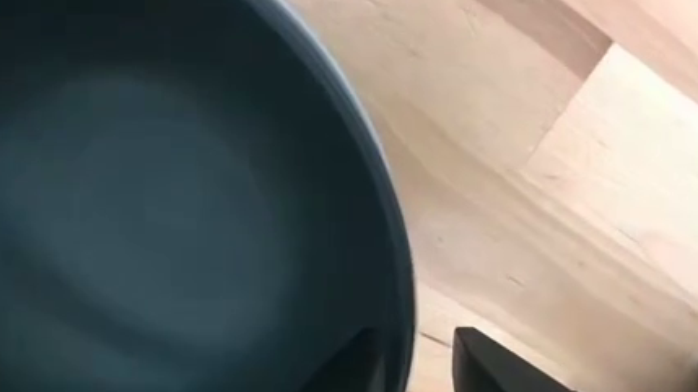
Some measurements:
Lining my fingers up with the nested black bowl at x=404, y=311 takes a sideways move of 4 millimetres to the left.
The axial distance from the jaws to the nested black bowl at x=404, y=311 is 17 millimetres.
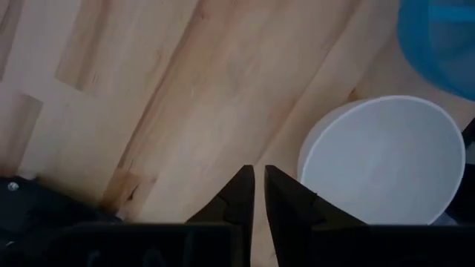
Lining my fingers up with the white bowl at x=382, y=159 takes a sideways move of 162 millimetres to the right.
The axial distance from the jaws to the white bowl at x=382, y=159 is 165 millimetres.
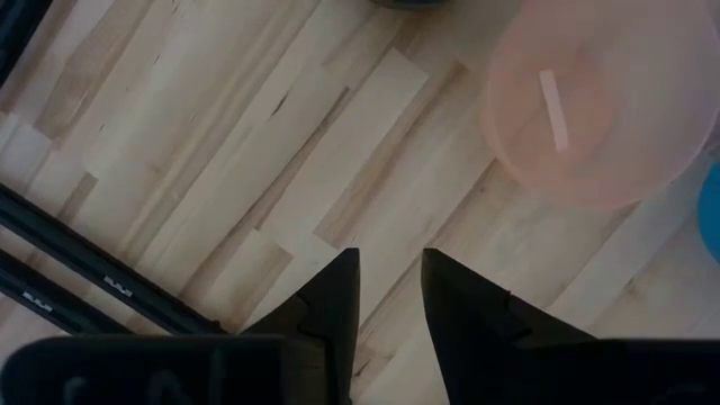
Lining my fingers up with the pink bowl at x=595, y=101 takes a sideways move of 203 millimetres to the right.
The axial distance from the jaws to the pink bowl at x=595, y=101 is 248 millimetres.
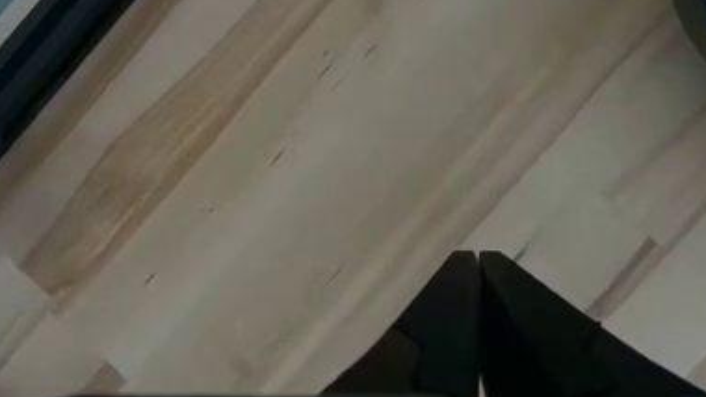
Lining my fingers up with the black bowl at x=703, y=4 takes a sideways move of 75 millimetres to the right.
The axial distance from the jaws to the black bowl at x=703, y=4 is 100 millimetres.
